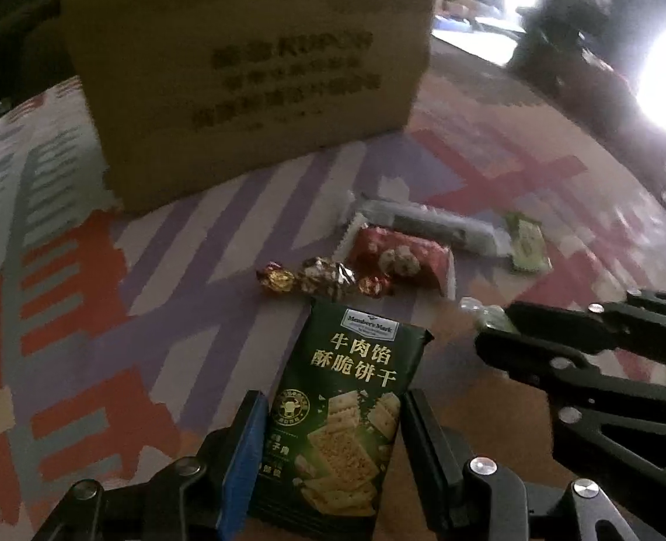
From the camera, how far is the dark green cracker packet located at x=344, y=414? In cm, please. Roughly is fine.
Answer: Maybe 11 cm.
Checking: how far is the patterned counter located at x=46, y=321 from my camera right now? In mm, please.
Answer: 157 mm, roughly.
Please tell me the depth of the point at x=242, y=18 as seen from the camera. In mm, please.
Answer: The depth is 148 mm.
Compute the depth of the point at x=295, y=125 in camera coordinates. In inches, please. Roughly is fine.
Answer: Roughly 9 in.
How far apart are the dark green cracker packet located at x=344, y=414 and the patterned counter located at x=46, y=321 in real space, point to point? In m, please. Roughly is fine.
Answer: Looks like 0.18 m.
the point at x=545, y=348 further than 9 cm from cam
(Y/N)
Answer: Y
